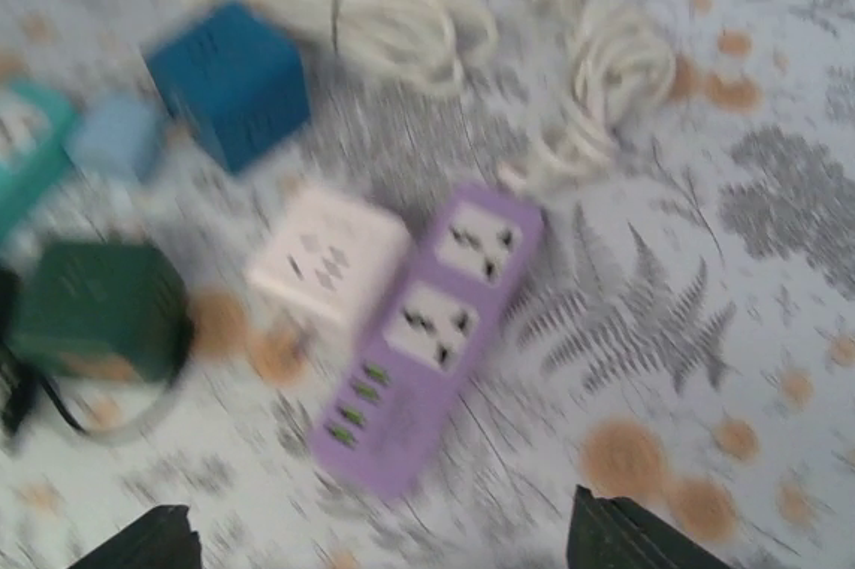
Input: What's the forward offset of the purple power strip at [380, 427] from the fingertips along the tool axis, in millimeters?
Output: about 160 millimeters
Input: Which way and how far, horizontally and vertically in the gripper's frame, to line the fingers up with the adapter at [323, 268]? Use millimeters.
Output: left: 34 millimeters, then down: 31 millimeters
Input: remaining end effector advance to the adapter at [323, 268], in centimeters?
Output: about 19 centimeters
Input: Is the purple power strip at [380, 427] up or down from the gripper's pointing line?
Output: down
